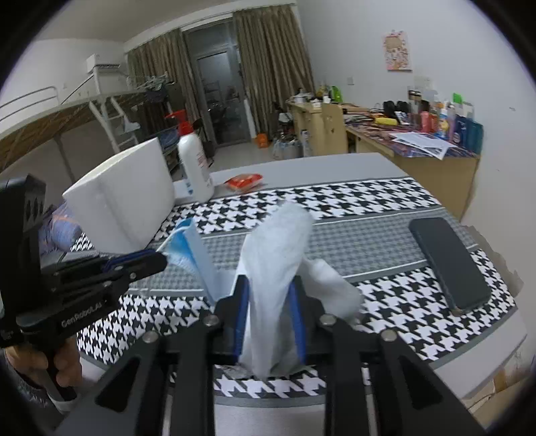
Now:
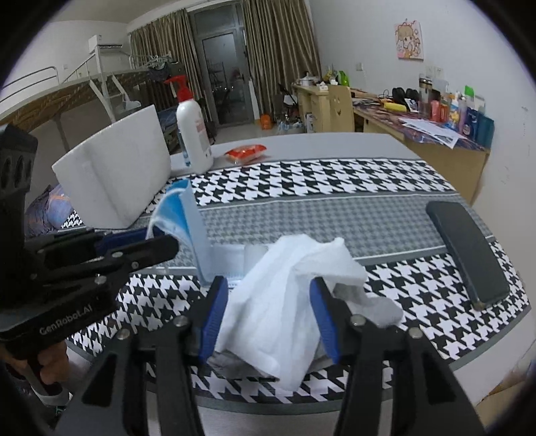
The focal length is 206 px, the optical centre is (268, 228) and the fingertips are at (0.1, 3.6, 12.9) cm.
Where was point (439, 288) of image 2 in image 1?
[417, 299]
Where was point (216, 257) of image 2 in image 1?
[222, 280]
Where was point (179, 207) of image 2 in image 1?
[184, 242]
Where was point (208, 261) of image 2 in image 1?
[215, 284]
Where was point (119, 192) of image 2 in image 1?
[130, 221]
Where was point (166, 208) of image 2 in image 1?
[174, 243]
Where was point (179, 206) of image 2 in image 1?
[185, 242]
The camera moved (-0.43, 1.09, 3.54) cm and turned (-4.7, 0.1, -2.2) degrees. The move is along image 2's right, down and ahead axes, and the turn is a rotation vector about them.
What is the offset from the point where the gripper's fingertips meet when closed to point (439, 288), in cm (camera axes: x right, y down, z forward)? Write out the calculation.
In image 1: (417, 299)
Lens distortion: too large to triangulate
Depth by eye ≈ 13.4 cm
Right of the camera ≈ 15.7 cm
Down from the camera ≈ 5.5 cm
Offset = (right, down, depth) - fingertips = (15.7, 5.5, 13.4) - (0.1, 3.6, 12.9) = (15.6, 1.9, 0.5) cm
Between the fingers? no
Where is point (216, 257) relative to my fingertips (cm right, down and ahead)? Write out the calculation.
In image 1: (222, 280)
Lens distortion: small
Corrected for the turn = (222, 280) rotated by (4.7, -0.1, 2.2) degrees = (221, 261)
Shift in x = 221 - 216 = 5 px, too small to triangulate
Depth by eye ≈ 18.6 cm
Right of the camera ≈ -4.9 cm
Down from the camera ≈ 2.6 cm
Offset = (right, down, depth) - fingertips = (-4.9, 2.6, 18.6) - (0.1, 3.6, 12.9) = (-5.0, -1.0, 5.7) cm
Between the fingers? no
